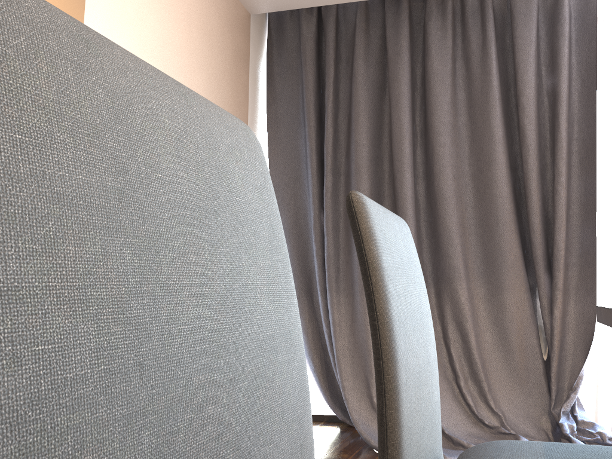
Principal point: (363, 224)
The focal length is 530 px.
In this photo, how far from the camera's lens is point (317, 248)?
319 centimetres

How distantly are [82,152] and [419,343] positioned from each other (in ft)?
2.52

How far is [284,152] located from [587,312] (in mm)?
2054

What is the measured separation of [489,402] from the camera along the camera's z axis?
2836 millimetres

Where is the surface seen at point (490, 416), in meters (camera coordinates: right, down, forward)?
(0.68, 1.03, 2.83)

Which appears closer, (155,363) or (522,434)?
(155,363)

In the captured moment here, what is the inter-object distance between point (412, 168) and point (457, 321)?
0.92 meters

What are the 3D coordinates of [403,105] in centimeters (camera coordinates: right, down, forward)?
(23, -71, 312)

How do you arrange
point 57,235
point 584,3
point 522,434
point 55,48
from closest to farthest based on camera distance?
point 57,235 → point 55,48 → point 522,434 → point 584,3

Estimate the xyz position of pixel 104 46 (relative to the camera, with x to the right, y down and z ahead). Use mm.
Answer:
(-163, -111, 330)

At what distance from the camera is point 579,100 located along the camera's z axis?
306 centimetres

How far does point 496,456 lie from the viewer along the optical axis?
0.99 meters

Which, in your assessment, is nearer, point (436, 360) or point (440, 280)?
point (436, 360)

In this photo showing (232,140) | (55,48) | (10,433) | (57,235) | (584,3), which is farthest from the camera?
(584,3)

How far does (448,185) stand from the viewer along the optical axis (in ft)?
10.1

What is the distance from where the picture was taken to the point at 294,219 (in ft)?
11.0

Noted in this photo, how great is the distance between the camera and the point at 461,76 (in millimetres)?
3223

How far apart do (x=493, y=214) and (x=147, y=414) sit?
2.88m

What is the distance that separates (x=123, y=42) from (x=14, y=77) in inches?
80.7

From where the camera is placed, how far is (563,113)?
2980 millimetres

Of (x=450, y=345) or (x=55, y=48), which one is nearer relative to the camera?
(x=55, y=48)

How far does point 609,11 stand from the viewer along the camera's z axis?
3201 millimetres

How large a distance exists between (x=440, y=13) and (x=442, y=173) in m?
1.01
